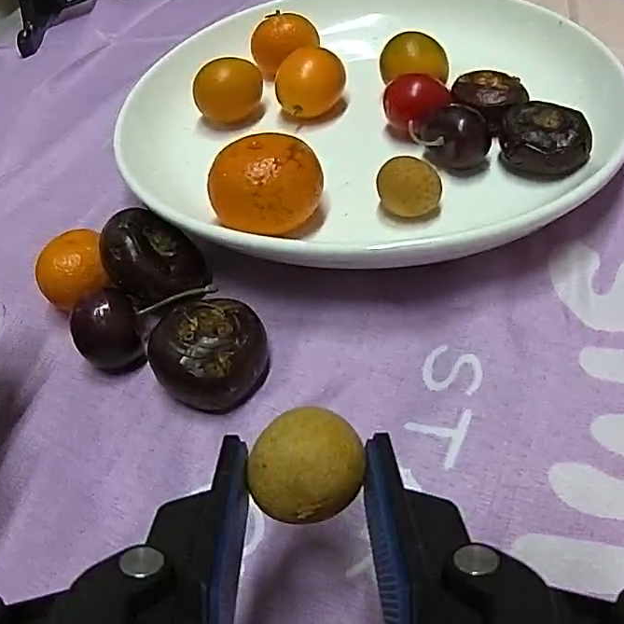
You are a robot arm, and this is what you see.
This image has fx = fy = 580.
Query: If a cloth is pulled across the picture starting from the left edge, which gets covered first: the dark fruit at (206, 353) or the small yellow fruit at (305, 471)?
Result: the dark fruit
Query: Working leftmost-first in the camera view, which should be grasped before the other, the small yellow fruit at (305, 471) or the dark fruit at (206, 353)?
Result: the dark fruit
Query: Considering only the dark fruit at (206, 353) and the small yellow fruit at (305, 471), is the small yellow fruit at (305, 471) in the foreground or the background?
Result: the foreground
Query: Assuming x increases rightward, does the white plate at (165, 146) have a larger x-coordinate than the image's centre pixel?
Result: no
